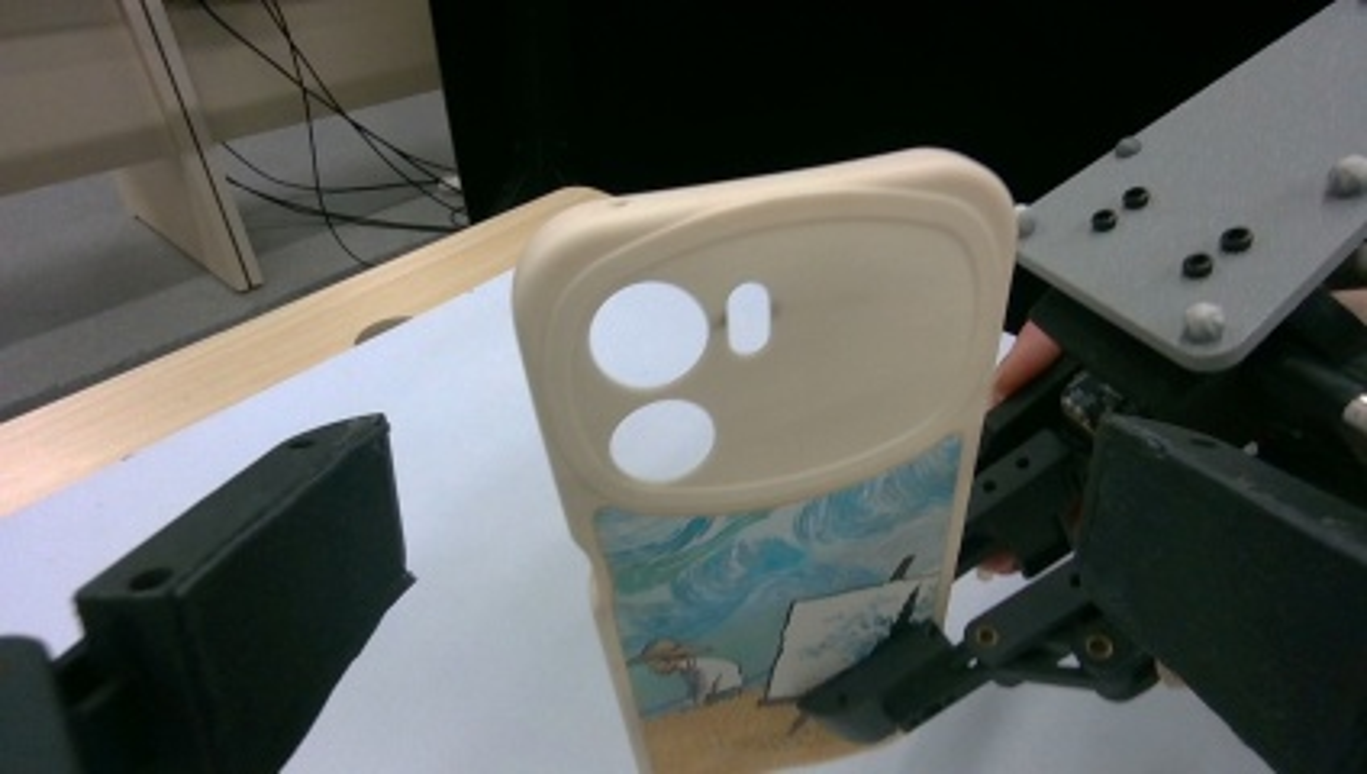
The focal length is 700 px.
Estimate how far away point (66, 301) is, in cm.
150.7
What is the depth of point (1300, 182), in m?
0.12
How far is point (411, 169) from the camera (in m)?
2.04
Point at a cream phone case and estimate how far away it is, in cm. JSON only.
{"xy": [826, 459], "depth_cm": 12.6}
